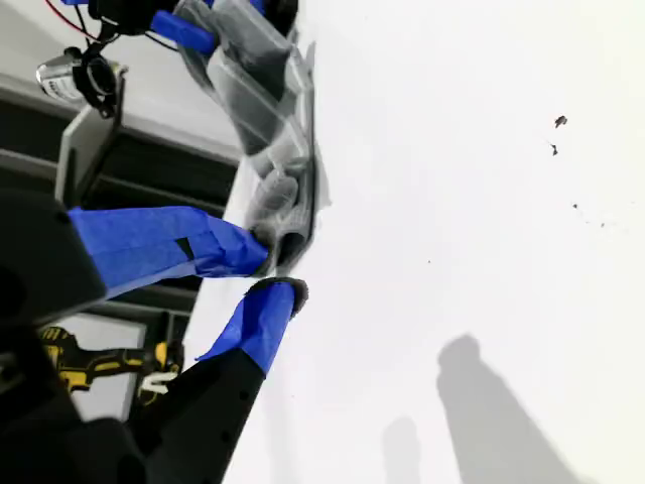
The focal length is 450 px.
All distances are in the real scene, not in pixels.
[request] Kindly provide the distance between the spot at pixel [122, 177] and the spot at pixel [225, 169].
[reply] approximately 43 centimeters
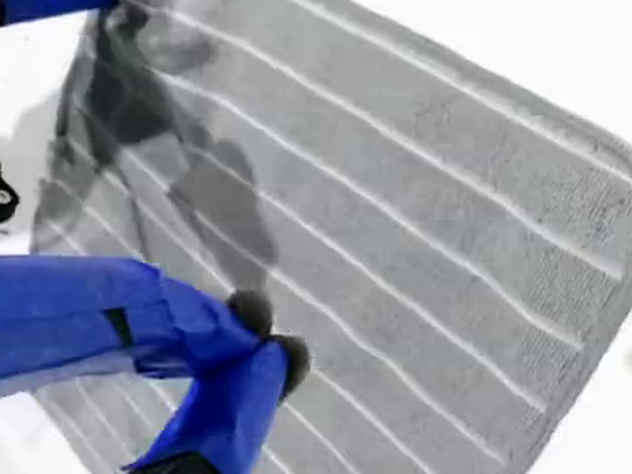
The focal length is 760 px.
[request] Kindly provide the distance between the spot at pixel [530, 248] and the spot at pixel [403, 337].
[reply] approximately 5 centimeters
